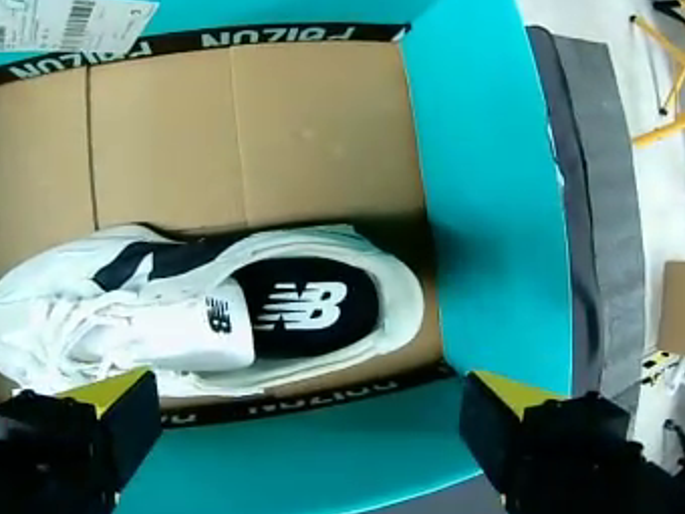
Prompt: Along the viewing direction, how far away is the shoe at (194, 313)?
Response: 0.214 m.

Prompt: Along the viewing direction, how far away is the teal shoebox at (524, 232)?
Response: 0.218 m.

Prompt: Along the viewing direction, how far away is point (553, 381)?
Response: 0.208 m.

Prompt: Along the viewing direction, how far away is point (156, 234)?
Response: 0.271 m.

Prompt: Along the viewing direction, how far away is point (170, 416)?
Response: 0.279 m.

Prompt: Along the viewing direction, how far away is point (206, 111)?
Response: 0.289 m.

